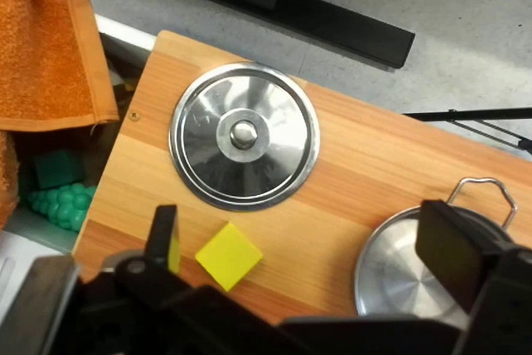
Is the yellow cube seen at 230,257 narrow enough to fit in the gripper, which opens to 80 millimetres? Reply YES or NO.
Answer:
YES
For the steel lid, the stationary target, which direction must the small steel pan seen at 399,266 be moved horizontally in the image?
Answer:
left
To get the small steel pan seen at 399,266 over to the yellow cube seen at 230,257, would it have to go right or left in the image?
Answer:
left
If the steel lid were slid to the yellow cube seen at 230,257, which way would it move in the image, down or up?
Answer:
down
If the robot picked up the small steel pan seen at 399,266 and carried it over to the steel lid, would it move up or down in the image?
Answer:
up
